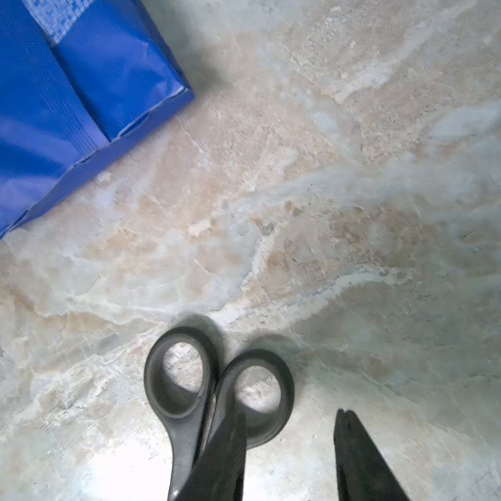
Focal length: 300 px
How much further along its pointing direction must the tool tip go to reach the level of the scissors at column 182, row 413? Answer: 2.2cm
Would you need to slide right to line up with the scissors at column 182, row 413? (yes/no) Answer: no
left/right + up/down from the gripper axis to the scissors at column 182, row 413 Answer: left 4.4cm, down 2.2cm
